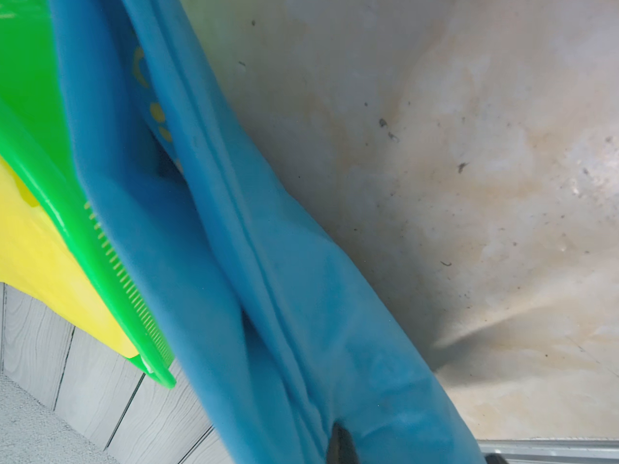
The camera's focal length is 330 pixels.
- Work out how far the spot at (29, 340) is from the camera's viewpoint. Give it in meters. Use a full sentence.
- The spot at (29, 340) appears at a camera distance of 0.677 meters.
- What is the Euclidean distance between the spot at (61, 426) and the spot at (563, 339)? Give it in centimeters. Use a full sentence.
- In the real scene, the spot at (61, 426) and the spot at (563, 339) are separated by 83.2 centimeters, point to point.
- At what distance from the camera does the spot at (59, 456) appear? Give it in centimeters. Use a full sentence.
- From where the picture was taken, the spot at (59, 456) is about 61.5 centimeters away.
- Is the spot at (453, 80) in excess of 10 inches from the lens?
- No
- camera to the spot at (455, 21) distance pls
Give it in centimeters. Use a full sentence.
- The depth of the spot at (455, 21) is 10.5 centimeters.
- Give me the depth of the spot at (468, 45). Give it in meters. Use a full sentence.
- The distance from the camera to the spot at (468, 45) is 0.107 meters.
